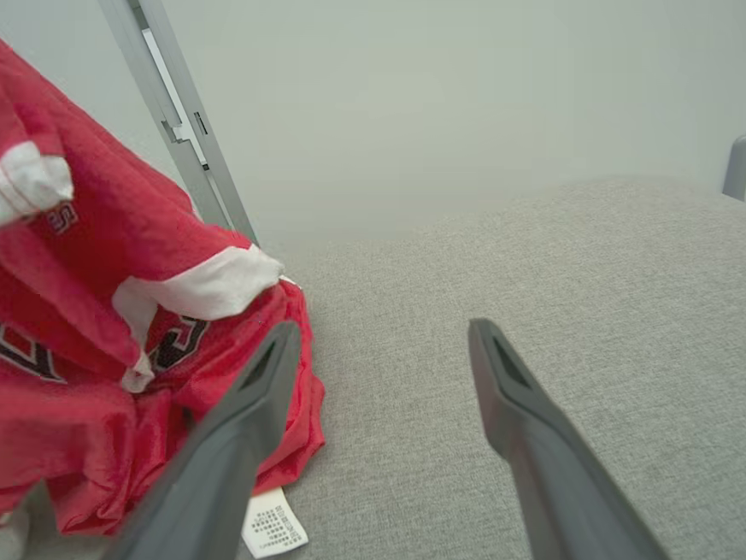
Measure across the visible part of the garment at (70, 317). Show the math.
Physical size ≈ 18.9 cm
Edges: (65, 96), (76, 531)
Size in the image = sqrt((76 - 65)^2 + (531 - 96)^2) = 435 px
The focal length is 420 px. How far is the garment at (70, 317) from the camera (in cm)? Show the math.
Distance from the camera = focal length * physical size / size in the image = 420 * 18.9 / 435 = 18.2 cm
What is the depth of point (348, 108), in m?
0.678
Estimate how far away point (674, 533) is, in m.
0.157
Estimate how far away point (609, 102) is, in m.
0.700
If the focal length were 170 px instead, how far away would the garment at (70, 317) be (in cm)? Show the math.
Distance from the camera = focal length * physical size / size in the image = 170 * 18.9 / 435 = 7.4 cm
